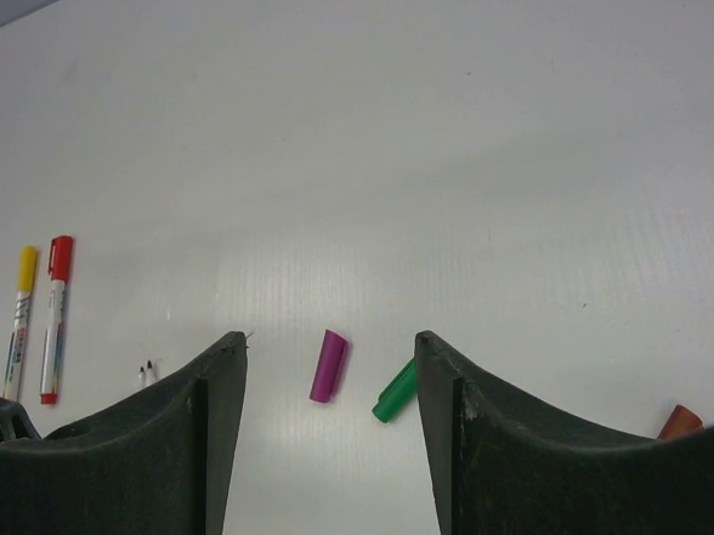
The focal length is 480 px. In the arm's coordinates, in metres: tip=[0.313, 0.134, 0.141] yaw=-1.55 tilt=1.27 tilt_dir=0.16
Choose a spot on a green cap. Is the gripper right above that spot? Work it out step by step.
Green cap: at (402, 388)
Where the gripper would land: (426, 392)
Gap right in the image ~ -0.011 m
Gap up in the image ~ 0.002 m
Image right, in the arm's axes = (cos(yaw), sin(yaw)) = (cos(-1.55), sin(-1.55)) = (0.021, -1.000)
Image up, in the arm's axes = (-sin(yaw), cos(yaw)) = (1.000, 0.021)
Move = gap right * image right + gap up * image up = -0.011 * (0.021, -1.000) + 0.002 * (1.000, 0.021) = (0.002, 0.011) m
Target = tip + move = (0.313, 0.134) + (0.002, 0.011) = (0.315, 0.145) m
Distance to move = sqrt(0.002**2 + 0.011**2) = 0.011 m
Lined up (within 0.02 m)? 0.011 < 0.02, so yes
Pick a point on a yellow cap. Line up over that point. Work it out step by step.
Yellow cap: at (27, 269)
Where the gripper would land: (426, 392)
Gap right in the image ~ -0.338 m
Gap up in the image ~ 0.121 m
Image right, in the arm's axes = (cos(yaw), sin(yaw)) = (cos(-1.55), sin(-1.55)) = (0.021, -1.000)
Image up, in the arm's axes = (-sin(yaw), cos(yaw)) = (1.000, 0.021)
Move = gap right * image right + gap up * image up = -0.338 * (0.021, -1.000) + 0.121 * (1.000, 0.021) = (0.114, 0.341) m
Target = tip + move = (0.313, 0.134) + (0.114, 0.341) = (0.427, 0.475) m
Distance to move = sqrt(0.114**2 + 0.341**2) = 0.360 m
Lined up already (within 0.02 m)? 0.360 >= 0.02, so no
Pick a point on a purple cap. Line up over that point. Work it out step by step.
Purple cap: at (334, 345)
Where the gripper would land: (426, 392)
Gap right in the image ~ -0.049 m
Gap up in the image ~ 0.029 m
Image right, in the arm's axes = (cos(yaw), sin(yaw)) = (cos(-1.55), sin(-1.55)) = (0.021, -1.000)
Image up, in the arm's axes = (-sin(yaw), cos(yaw)) = (1.000, 0.021)
Move = gap right * image right + gap up * image up = -0.049 * (0.021, -1.000) + 0.029 * (1.000, 0.021) = (0.028, 0.050) m
Target = tip + move = (0.313, 0.134) + (0.028, 0.050) = (0.341, 0.184) m
Distance to move = sqrt(0.028**2 + 0.050**2) = 0.057 m
Lined up already (within 0.02 m)? 0.057 >= 0.02, so no
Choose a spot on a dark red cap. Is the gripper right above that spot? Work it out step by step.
Dark red cap: at (60, 266)
Where the gripper would land: (426, 392)
Gap right in the image ~ -0.295 m
Gap up in the image ~ 0.117 m
Image right, in the arm's axes = (cos(yaw), sin(yaw)) = (cos(-1.55), sin(-1.55)) = (0.021, -1.000)
Image up, in the arm's axes = (-sin(yaw), cos(yaw)) = (1.000, 0.021)
Move = gap right * image right + gap up * image up = -0.295 * (0.021, -1.000) + 0.117 * (1.000, 0.021) = (0.111, 0.297) m
Target = tip + move = (0.313, 0.134) + (0.111, 0.297) = (0.424, 0.431) m
Distance to move = sqrt(0.111**2 + 0.297**2) = 0.317 m
Lined up (within 0.02 m)? 0.317 >= 0.02, so no
